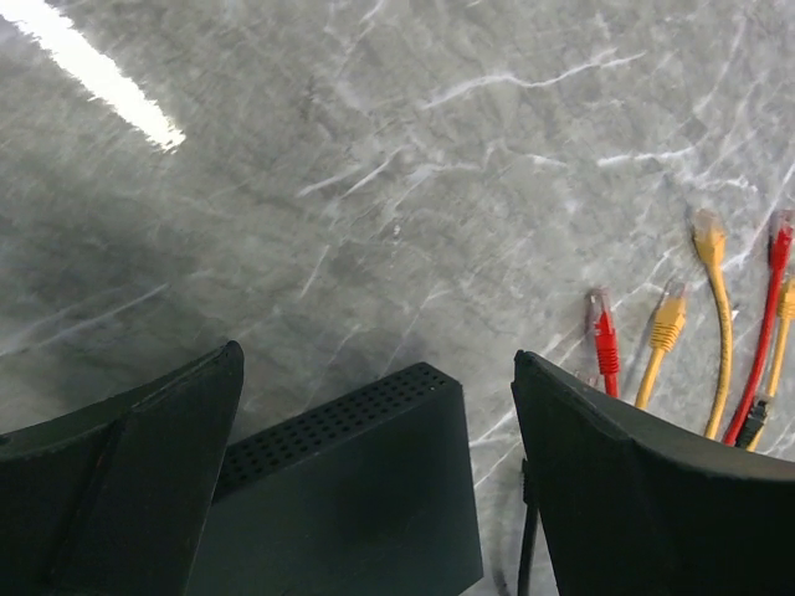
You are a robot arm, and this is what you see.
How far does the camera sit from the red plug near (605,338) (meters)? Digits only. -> 0.242
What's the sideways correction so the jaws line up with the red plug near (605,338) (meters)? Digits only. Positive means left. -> -0.110
